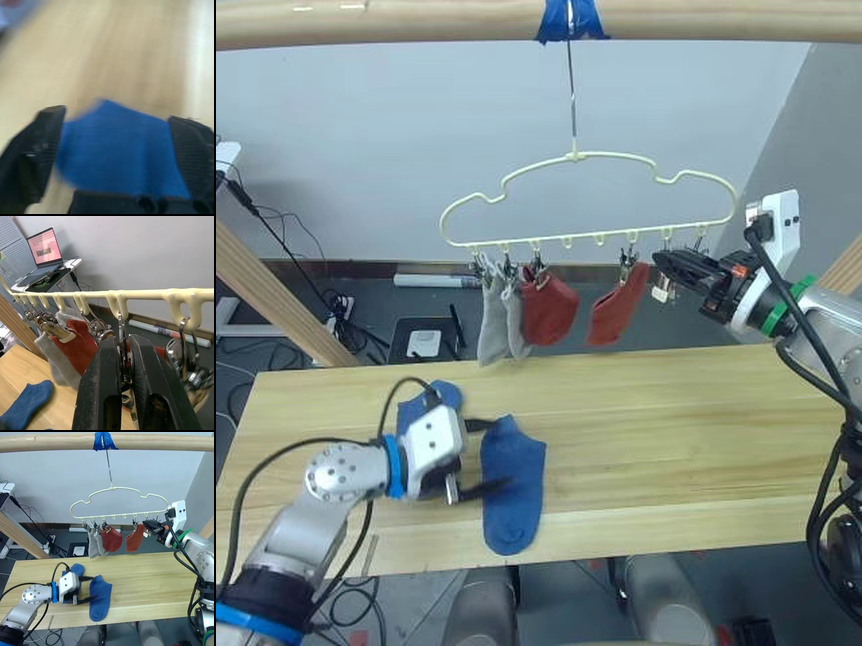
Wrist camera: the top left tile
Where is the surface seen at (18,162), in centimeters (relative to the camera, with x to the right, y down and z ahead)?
(-3.2, 2.0, 6.3)

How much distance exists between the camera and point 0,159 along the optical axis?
0.199 feet

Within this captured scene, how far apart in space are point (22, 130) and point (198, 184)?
77 mm

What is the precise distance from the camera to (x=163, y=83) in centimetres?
19.2

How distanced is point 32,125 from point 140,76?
146 mm

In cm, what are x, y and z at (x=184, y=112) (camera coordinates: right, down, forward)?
(7.6, 0.6, 17.3)

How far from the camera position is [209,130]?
77mm

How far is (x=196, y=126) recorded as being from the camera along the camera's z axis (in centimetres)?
8.0

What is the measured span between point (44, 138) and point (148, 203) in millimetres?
45

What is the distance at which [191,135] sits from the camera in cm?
8.0

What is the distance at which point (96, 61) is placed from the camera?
0.210m

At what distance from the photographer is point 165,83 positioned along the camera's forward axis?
193 millimetres

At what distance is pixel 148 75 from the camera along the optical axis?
0.649 ft

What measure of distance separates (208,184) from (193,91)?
0.452ft

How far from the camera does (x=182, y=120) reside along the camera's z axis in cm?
9.1

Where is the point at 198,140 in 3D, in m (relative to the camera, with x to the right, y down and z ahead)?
(0.039, 0.014, 0.074)
